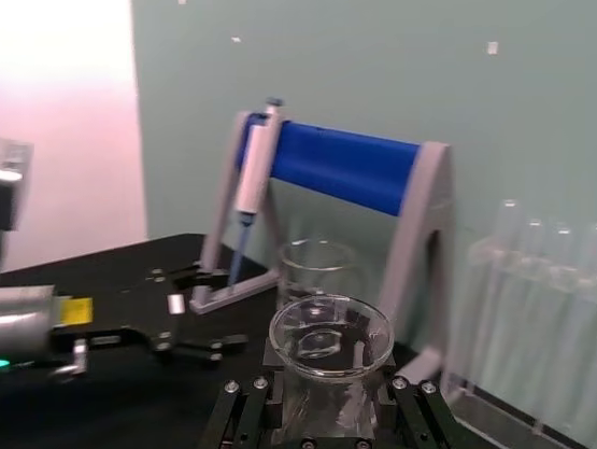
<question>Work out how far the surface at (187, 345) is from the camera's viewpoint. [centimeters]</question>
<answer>34.9</answer>
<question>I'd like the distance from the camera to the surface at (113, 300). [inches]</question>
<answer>13.9</answer>
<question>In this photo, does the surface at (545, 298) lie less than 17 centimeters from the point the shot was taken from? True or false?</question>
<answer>False</answer>
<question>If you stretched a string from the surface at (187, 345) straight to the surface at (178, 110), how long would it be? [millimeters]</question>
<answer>629</answer>
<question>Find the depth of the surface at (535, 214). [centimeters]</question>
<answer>39.9</answer>
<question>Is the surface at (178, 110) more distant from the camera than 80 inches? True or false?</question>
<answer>False</answer>
